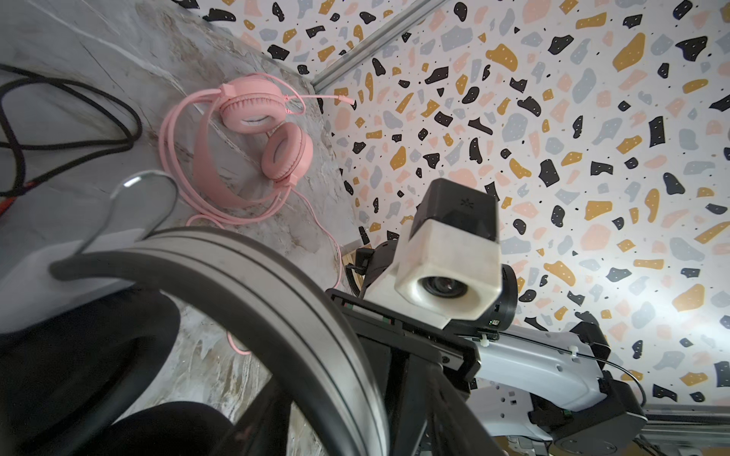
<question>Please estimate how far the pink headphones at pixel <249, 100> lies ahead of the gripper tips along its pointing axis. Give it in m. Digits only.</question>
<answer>0.354</answer>
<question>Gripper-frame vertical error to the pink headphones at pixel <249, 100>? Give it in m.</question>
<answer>0.090 up</answer>
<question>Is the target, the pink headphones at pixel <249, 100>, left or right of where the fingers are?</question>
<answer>left</answer>
